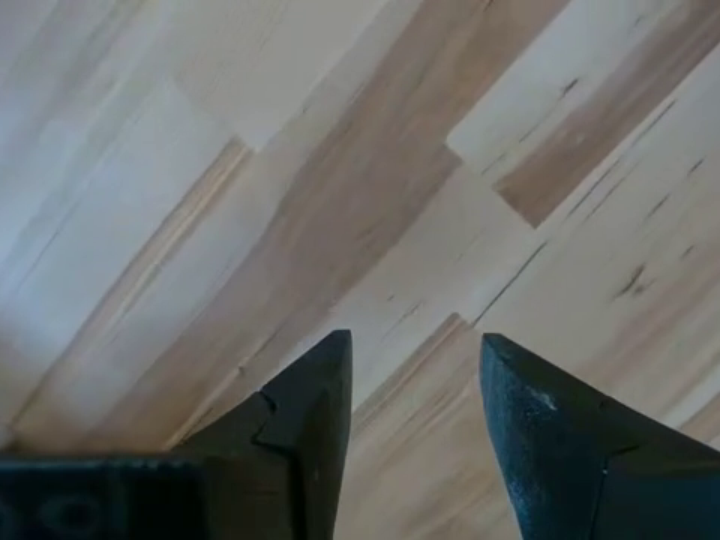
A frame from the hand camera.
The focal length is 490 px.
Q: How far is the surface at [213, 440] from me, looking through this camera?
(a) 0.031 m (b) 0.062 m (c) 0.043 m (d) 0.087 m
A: b
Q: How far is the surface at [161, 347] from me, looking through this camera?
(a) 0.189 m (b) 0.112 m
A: a
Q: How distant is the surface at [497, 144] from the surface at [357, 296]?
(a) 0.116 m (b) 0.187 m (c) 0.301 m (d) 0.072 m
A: d
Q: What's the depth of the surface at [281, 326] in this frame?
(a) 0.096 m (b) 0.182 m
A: b
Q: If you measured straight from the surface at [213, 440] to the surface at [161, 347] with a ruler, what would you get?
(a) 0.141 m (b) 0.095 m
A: a
